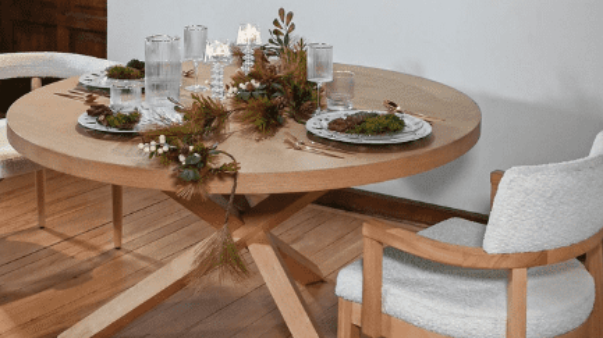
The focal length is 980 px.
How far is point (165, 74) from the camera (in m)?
2.508
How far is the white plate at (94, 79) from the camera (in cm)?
287.8
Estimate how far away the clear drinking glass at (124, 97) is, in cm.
251.0
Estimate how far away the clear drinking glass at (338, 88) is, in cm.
265.0
